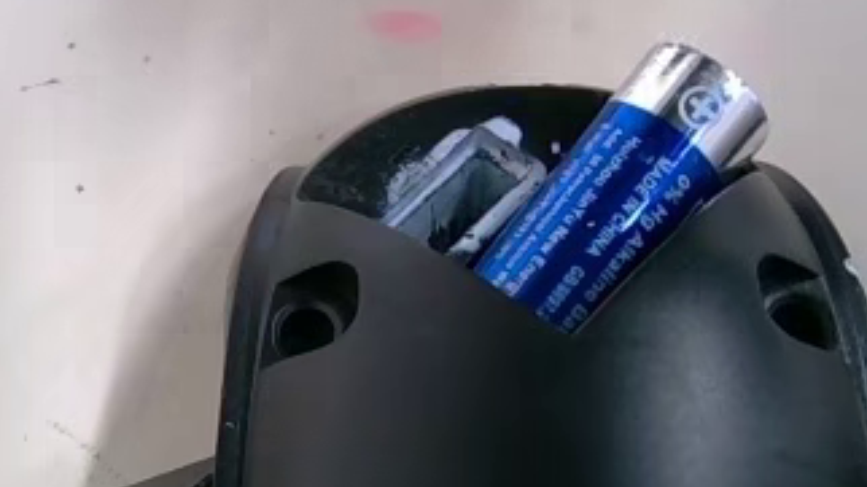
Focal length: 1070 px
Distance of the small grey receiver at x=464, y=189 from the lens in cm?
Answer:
Close to 9.8cm.
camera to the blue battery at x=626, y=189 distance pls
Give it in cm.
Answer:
Maybe 9.0cm.
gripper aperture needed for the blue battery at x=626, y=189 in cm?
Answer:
Somewhere near 1.1cm.
